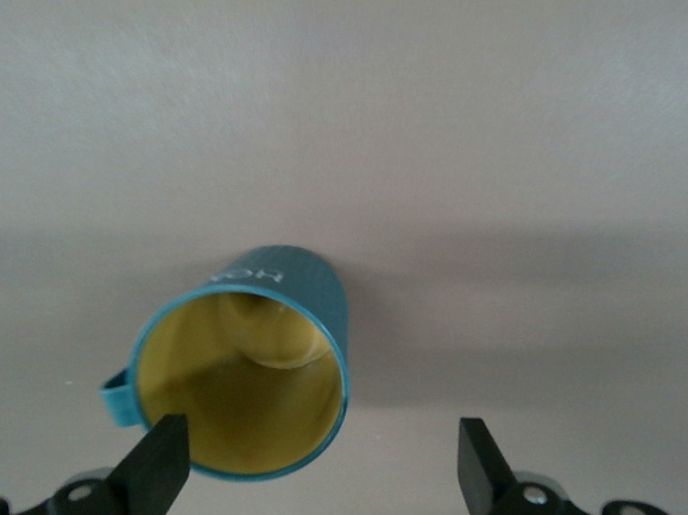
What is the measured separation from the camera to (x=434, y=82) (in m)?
0.238

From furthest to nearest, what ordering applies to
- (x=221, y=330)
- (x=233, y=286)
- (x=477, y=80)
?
(x=221, y=330)
(x=477, y=80)
(x=233, y=286)

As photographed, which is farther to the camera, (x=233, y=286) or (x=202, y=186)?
(x=202, y=186)

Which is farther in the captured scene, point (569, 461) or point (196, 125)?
point (569, 461)

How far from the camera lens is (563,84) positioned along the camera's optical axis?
0.236m

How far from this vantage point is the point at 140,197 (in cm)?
25.6

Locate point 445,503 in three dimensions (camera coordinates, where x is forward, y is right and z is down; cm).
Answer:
(29.3, 6.5, 16.0)

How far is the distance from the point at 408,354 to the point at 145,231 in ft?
0.544

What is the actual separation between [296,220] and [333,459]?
0.153m

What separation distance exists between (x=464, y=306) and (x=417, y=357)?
41 millimetres

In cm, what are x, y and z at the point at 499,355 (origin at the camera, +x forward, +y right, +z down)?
(26.9, 9.3, 5.8)

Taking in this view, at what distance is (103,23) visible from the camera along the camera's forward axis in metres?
0.238

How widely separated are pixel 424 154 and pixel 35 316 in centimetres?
24.4

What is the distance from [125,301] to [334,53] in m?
0.182

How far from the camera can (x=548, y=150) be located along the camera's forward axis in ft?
0.798

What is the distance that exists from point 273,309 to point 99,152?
12.7 cm

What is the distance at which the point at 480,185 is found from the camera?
24.9 cm

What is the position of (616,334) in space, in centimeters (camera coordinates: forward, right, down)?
(26.4, 16.1, 4.5)

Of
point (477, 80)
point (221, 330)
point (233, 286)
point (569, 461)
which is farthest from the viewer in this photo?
point (569, 461)

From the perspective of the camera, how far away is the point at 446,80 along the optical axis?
23.8 cm

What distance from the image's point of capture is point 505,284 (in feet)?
0.853

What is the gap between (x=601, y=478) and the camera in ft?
0.937

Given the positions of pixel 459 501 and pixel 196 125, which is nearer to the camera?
pixel 196 125
